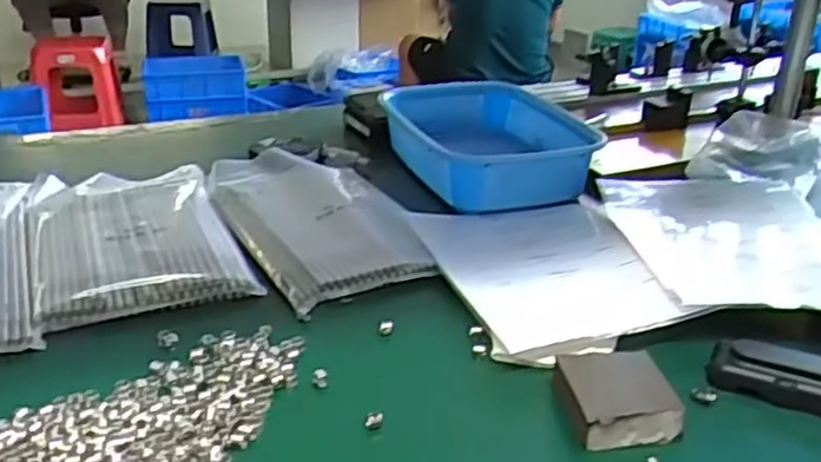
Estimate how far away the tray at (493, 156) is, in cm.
99.5
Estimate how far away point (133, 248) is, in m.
0.80
